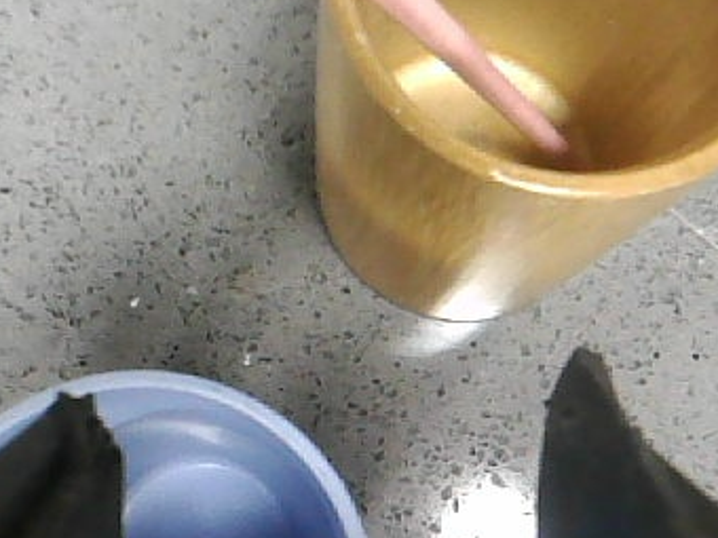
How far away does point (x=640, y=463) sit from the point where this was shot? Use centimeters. The depth is 9.7 centimeters.
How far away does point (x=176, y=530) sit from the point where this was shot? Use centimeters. The depth is 26.6 centimeters.
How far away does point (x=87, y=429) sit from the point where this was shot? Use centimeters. The depth is 10.6 centimeters.
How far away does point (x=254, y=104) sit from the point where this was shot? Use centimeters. The depth is 29.0 centimeters.
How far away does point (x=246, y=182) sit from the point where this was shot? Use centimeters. The depth is 28.6 centimeters.
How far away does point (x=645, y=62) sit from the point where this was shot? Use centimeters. The depth is 23.2 centimeters.
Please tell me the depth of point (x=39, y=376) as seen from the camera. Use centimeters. It's about 27.5 centimeters away.
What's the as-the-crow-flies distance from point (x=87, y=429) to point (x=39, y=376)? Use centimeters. Around 17.8 centimeters, point to point.
